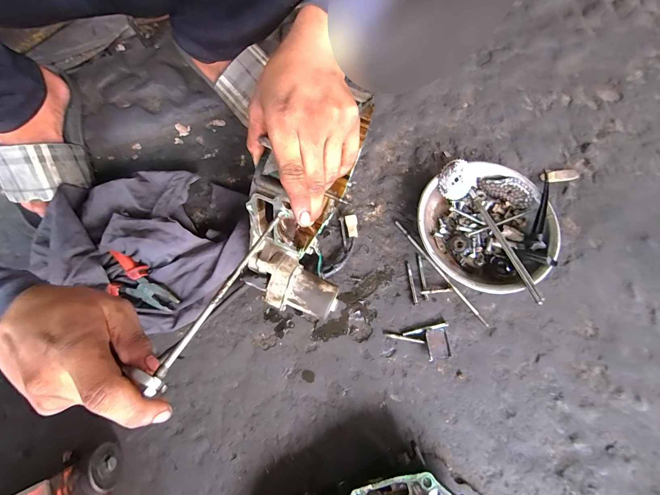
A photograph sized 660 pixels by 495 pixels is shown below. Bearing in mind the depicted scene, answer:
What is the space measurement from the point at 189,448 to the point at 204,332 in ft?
0.471

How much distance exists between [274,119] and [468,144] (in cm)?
42.8

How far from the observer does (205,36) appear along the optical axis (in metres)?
0.366

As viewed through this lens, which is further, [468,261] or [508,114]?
[508,114]

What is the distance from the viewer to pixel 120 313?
0.215 metres

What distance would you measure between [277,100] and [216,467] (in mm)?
434

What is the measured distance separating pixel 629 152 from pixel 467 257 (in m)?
0.390

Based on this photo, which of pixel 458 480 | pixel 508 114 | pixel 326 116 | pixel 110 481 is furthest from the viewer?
pixel 508 114

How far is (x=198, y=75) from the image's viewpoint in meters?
0.500

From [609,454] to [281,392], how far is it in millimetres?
452

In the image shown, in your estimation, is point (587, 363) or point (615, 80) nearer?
point (587, 363)

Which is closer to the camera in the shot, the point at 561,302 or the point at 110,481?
the point at 110,481

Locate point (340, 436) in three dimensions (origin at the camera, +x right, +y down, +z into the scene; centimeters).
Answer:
(1.3, 25.0, 37.5)

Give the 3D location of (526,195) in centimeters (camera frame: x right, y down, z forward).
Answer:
(31.9, -8.4, 46.0)

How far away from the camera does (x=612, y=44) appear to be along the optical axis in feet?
1.927

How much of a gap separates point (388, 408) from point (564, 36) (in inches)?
31.34

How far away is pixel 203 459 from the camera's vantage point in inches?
14.36

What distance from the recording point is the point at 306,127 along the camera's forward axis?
8.91 inches

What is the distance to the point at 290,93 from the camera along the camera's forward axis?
223 mm

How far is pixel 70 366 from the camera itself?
16.7 centimetres

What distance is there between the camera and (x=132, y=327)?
21.6 centimetres

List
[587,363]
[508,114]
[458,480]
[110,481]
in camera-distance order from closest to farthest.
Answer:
[110,481], [458,480], [587,363], [508,114]

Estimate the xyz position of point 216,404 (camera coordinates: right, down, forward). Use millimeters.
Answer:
(-154, 213, 384)
